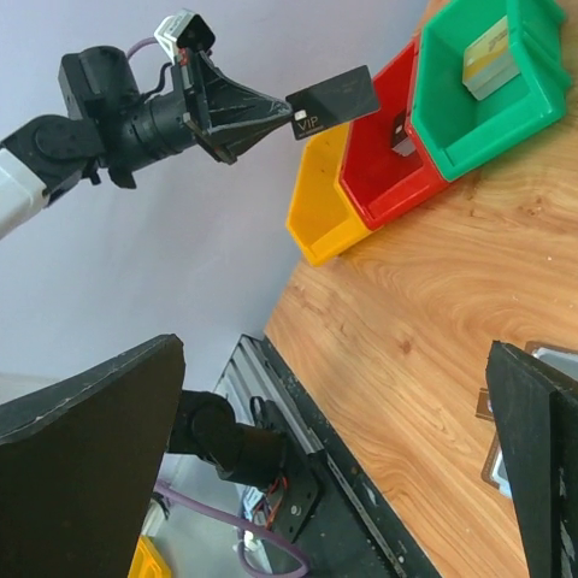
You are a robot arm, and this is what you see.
How wide does the thin card at x=335, y=101 measure?
A. 10 cm
B. 4 cm
C. 15 cm
D. 7 cm
B.
Please estimate the real-world length of the thin card at x=335, y=101, taking its longest visible dimension.
A. 3 cm
B. 8 cm
C. 5 cm
B.
